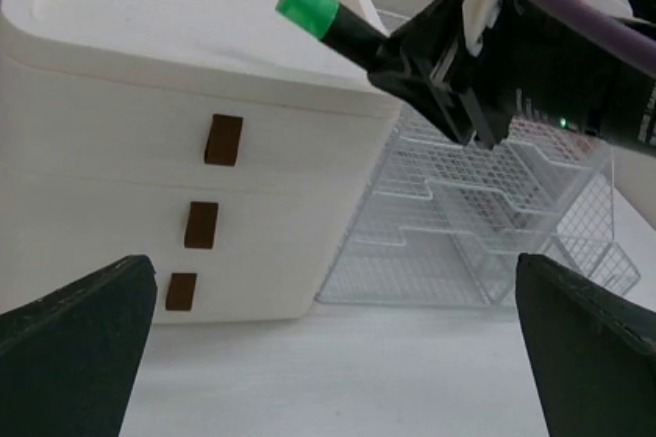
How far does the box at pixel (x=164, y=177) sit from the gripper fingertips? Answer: Approx. 300 mm
